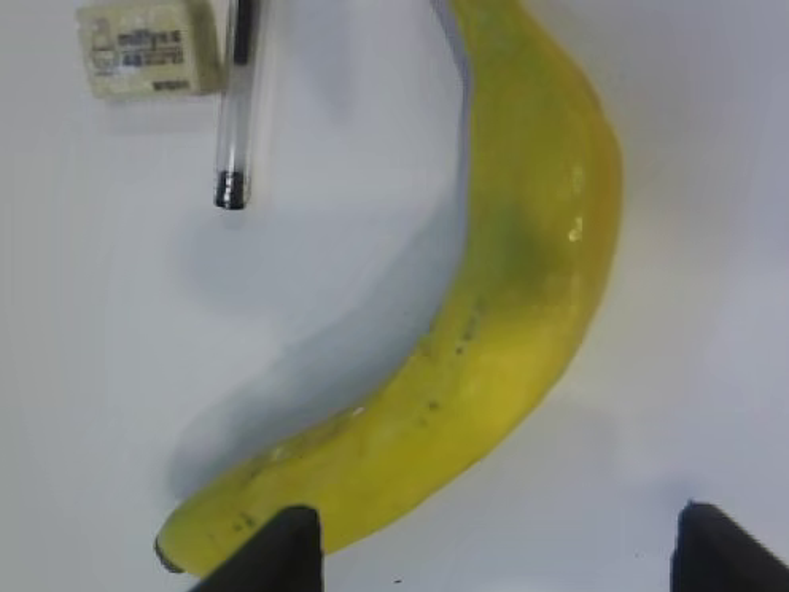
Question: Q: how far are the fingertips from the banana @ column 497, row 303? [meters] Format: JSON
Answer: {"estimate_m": 0.066}

